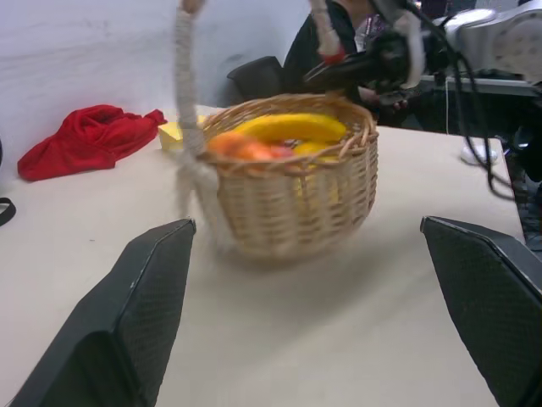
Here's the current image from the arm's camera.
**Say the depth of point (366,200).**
Roughly 29.9 cm

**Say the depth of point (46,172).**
Roughly 59.9 cm

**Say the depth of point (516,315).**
Roughly 6.4 cm

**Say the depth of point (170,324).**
Roughly 7.9 cm

